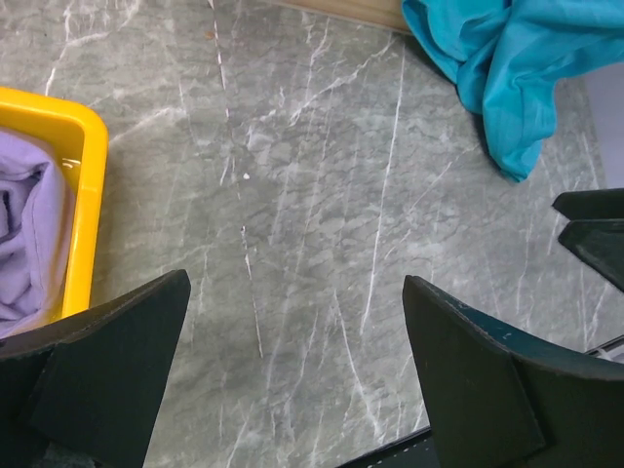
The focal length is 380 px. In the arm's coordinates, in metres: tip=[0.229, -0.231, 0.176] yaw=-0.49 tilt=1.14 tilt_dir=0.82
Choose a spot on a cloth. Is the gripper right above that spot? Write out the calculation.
Cloth: at (505, 51)
Going straight down, the gripper lands at: (197, 294)
Offset right in the picture ≈ 0.280 m
Offset up in the picture ≈ 0.258 m
Picture right, in the arm's axes = (cos(yaw), sin(yaw)) = (cos(-0.49), sin(-0.49)) = (0.882, -0.471)
Picture up, in the arm's axes = (-sin(yaw), cos(yaw)) = (0.471, 0.882)
Move = offset right · picture right + offset up · picture up = 0.280 · (0.882, -0.471) + 0.258 · (0.471, 0.882) = (0.368, 0.096) m
Goal = tip + move = (0.229, -0.231) + (0.368, 0.096) = (0.597, -0.135) m
Length of the move = √(0.368² + 0.096²) = 0.380 m
Lined up (within 0.02 m)? 0.380 ≥ 0.02, so no
